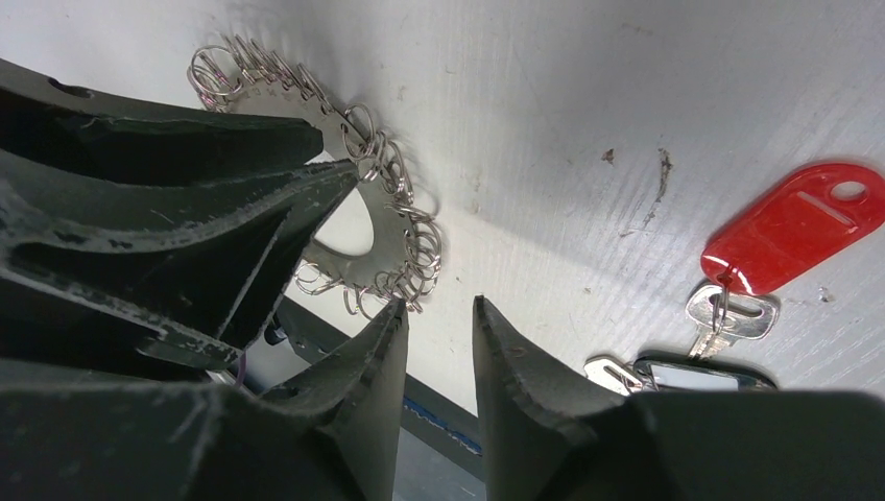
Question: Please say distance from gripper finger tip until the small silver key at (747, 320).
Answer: 4.0 inches

